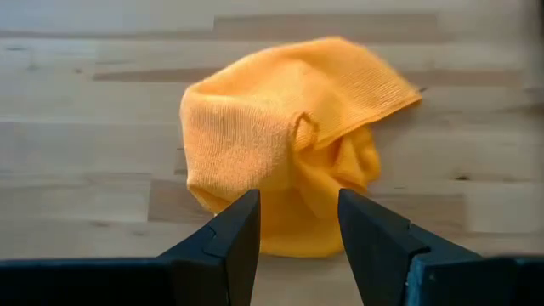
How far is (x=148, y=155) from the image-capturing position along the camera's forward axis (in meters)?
0.258

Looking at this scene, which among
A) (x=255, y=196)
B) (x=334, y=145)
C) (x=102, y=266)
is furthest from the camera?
(x=334, y=145)

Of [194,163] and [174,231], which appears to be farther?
[174,231]

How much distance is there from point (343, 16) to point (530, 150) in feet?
0.706

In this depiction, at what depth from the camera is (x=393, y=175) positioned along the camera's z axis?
25.0 cm

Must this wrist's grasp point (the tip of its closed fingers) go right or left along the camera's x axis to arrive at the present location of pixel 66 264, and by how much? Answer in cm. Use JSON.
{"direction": "left", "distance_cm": 3.7}

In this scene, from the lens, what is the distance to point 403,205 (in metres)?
0.246

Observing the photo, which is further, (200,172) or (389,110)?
(389,110)

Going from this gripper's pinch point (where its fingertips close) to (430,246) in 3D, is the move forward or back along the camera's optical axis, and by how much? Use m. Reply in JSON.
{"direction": "back", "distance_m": 0.046}

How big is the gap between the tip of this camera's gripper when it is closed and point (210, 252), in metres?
0.056

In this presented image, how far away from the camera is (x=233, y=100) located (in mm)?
204

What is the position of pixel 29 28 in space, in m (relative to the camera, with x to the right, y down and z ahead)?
(-0.256, -0.129, 0.281)

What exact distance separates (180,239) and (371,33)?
0.267 metres

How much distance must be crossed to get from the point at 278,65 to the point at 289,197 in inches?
4.45

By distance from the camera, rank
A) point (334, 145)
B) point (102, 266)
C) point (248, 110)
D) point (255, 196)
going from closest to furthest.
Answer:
point (102, 266) → point (255, 196) → point (248, 110) → point (334, 145)

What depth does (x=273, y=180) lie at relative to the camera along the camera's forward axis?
200 mm

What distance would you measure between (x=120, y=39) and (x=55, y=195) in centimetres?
16.4

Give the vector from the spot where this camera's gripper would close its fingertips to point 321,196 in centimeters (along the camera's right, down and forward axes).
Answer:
(2.4, 1.5, 10.9)

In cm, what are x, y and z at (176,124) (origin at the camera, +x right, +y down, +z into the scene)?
(-9.6, -2.8, 26.2)

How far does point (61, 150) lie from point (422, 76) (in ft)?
1.157

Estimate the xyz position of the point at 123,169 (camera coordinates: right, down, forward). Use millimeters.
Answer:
(-144, 15, 257)

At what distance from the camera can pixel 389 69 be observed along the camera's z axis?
248 mm

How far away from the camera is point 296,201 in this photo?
232 millimetres

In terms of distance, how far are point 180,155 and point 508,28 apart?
13.46 inches

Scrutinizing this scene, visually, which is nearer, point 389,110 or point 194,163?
point 194,163

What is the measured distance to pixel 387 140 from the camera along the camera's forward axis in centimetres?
25.6

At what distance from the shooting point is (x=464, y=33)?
0.269 meters
